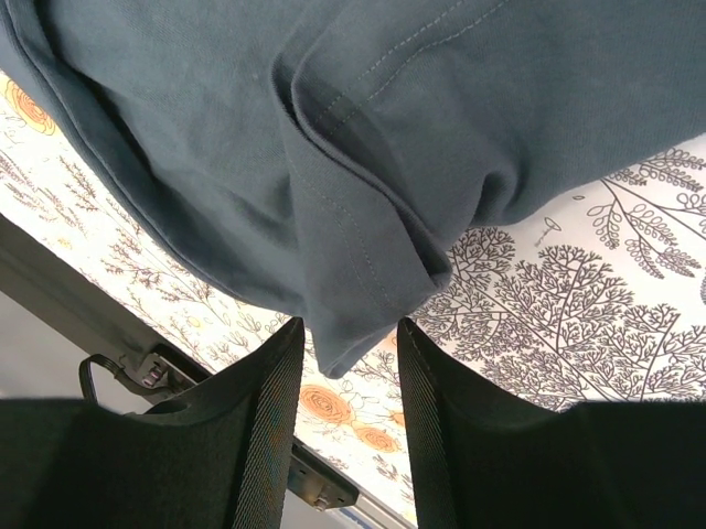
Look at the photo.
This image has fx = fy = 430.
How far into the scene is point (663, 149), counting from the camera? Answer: about 107 millimeters
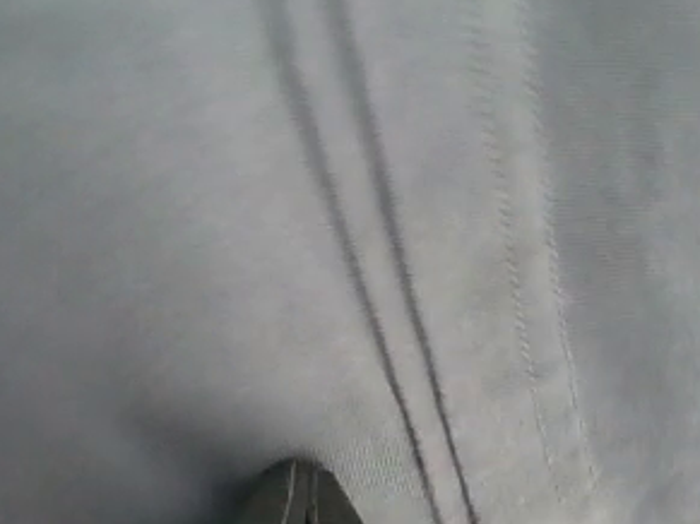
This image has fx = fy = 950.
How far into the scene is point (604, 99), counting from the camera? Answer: about 149 millimeters
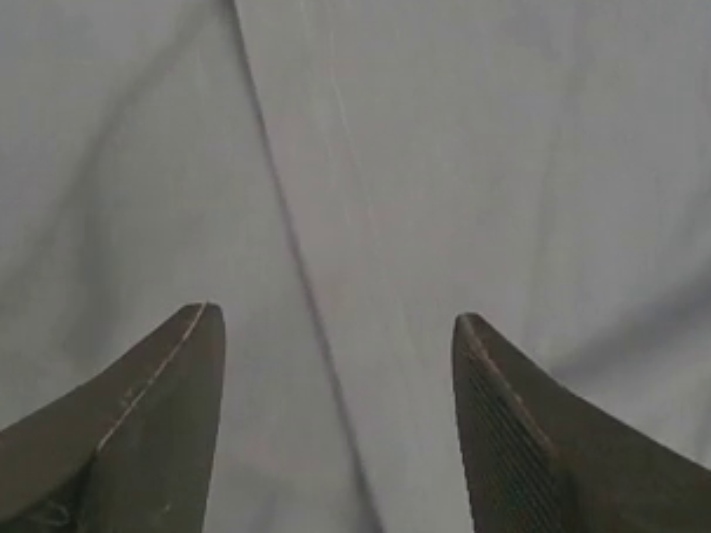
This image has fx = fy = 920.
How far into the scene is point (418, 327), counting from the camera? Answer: about 250 millimeters
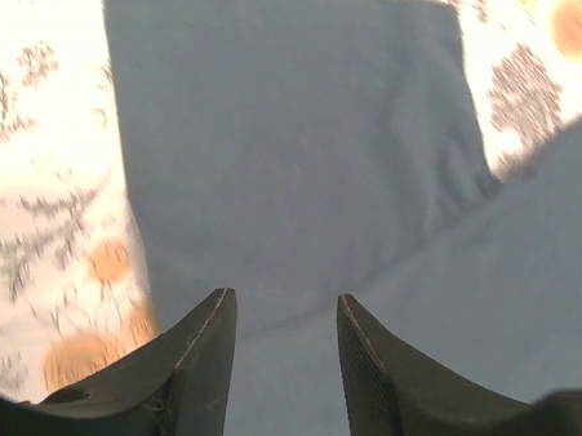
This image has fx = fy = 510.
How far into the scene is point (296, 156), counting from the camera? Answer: about 277 millimeters
